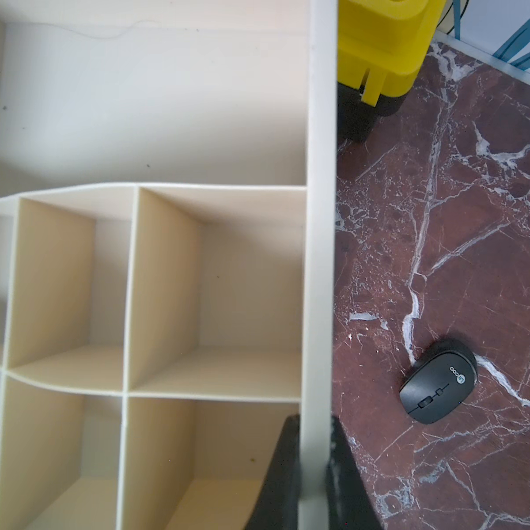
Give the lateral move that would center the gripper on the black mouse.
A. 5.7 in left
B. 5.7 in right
B

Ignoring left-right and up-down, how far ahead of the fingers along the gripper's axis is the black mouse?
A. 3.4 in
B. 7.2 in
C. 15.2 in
B

